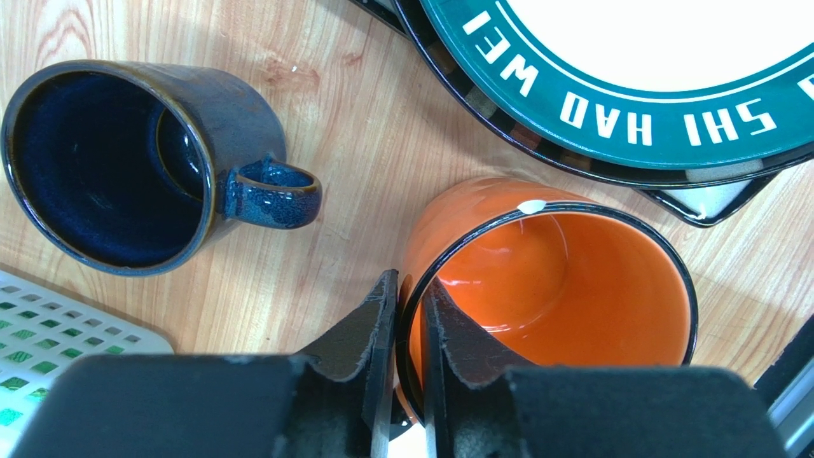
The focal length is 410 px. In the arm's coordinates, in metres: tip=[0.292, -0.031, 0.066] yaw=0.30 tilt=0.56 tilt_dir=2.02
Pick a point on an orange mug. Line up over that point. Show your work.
Orange mug: pixel (573, 277)
Spot straight below the gripper: (422, 233)
Offset right in the image ~ 0.070 m
Offset up in the image ~ -0.010 m
Image right, in the arm's axes = (cos(yaw), sin(yaw)) = (cos(0.30), sin(0.30)) = (0.955, 0.296)
Image up, in the arm's axes = (-sin(yaw), cos(yaw)) = (-0.296, 0.955)
Move = offset right * image right + offset up * image up = 0.070 * (0.955, 0.296) + (-0.010) * (-0.296, 0.955) = (0.070, 0.011) m
Target = tip + move = (0.292, -0.031) + (0.070, 0.011) = (0.362, -0.020) m
Length of the move = sqrt(0.070**2 + 0.011**2) = 0.071 m
Lined up to begin with (within 0.02 m)? 0.071 >= 0.02, so no
